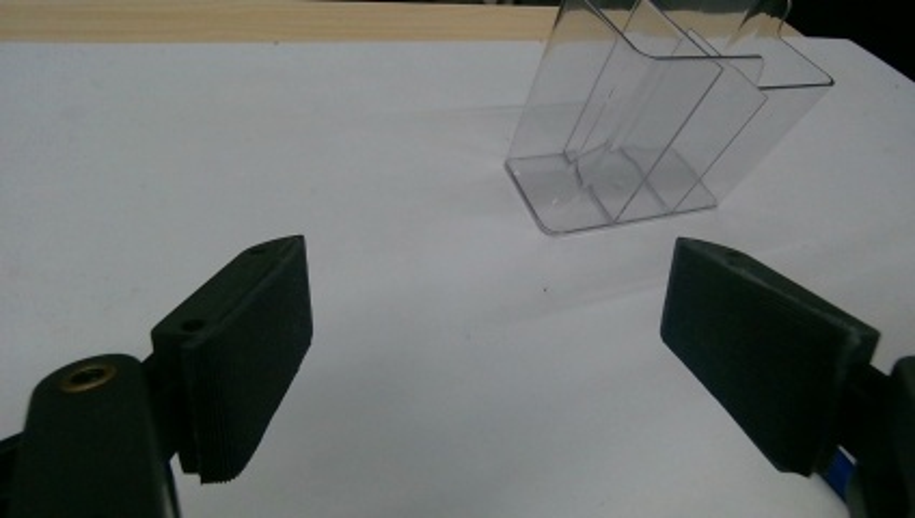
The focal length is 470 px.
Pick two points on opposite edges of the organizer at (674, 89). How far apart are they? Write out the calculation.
True span ≈ 13.6 cm
Opposite edges: (521, 117), (799, 117)
Apparent span = 799 - 521 = 278 px
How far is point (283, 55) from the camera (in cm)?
29.6
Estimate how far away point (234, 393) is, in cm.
7.1
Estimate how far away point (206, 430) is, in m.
0.068
